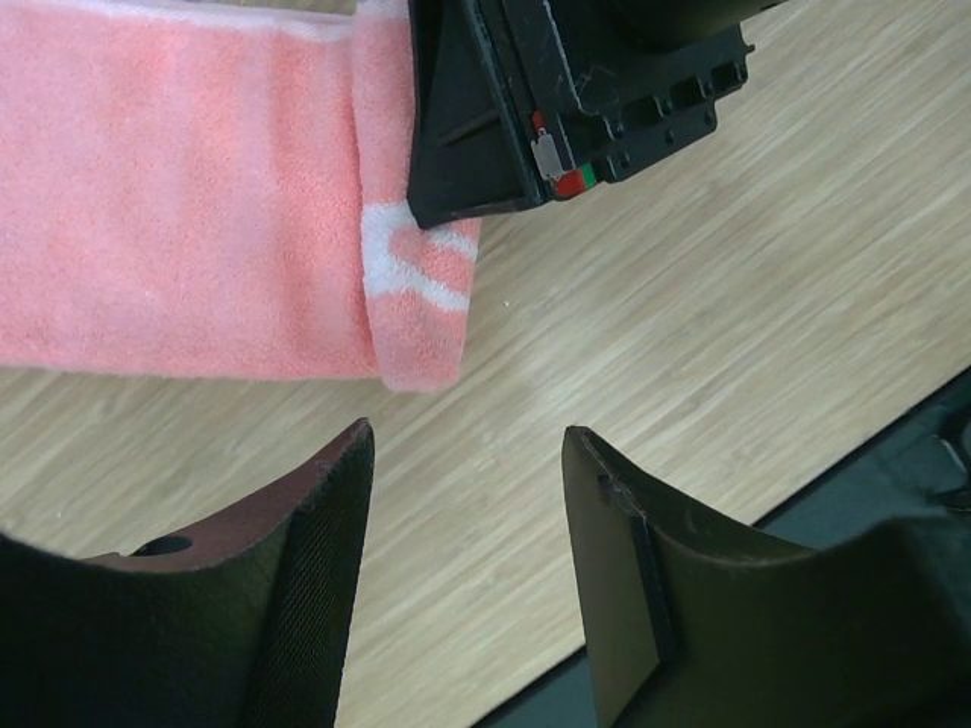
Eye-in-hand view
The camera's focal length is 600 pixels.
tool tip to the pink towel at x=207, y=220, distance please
~13.4 cm.
